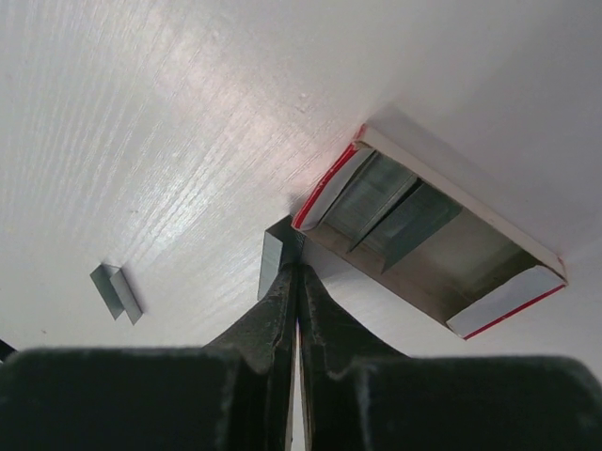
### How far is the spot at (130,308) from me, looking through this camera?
approx. 205 mm

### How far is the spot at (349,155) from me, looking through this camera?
approx. 102 mm

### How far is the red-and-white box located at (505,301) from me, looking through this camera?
approx. 114 mm

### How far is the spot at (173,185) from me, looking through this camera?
approx. 146 mm

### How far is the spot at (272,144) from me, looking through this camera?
approx. 120 mm

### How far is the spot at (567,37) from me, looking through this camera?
approx. 81 mm

